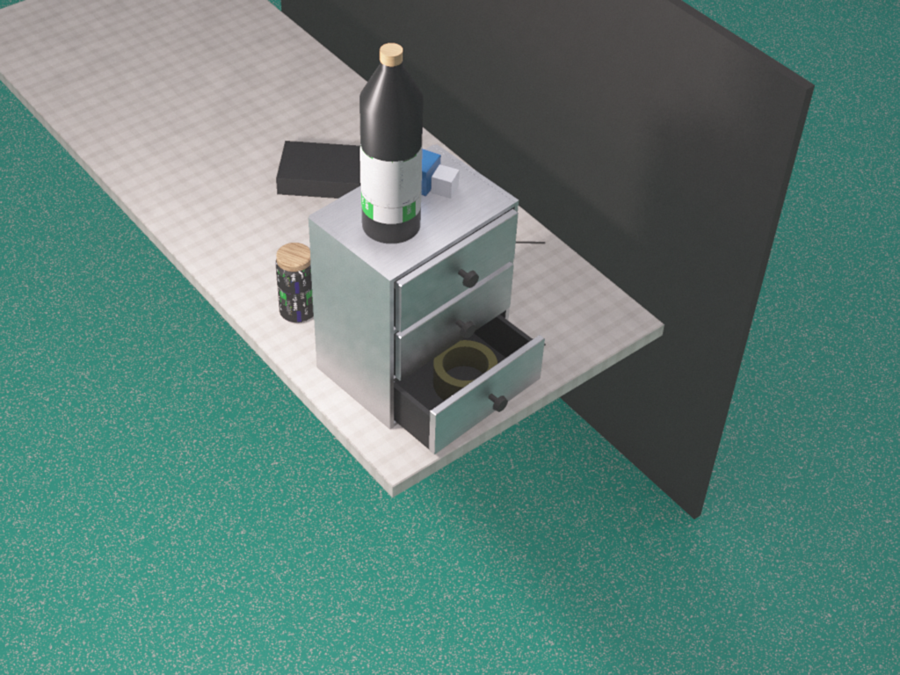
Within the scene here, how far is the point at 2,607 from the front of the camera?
2.868 m

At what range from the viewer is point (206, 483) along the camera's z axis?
10.181 ft

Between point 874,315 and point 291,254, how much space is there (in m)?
1.799

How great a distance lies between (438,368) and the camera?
2270 mm

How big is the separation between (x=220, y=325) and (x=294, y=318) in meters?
1.085

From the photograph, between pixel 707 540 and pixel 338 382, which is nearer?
pixel 338 382

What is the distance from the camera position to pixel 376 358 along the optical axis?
2.165 m

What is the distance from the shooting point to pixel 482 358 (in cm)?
230.9

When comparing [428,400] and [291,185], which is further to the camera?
[291,185]

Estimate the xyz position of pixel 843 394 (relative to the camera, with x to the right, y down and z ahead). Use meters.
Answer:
(0.939, 0.135, 3.346)

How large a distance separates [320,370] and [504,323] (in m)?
0.316

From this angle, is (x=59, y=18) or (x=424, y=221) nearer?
(x=424, y=221)

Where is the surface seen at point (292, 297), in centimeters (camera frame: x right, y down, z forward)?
(-26.6, -6.7, 236.2)

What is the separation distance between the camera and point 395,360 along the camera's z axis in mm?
2148

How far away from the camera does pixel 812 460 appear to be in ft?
10.508

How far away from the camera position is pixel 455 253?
207.8 centimetres

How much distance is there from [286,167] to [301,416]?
790 mm
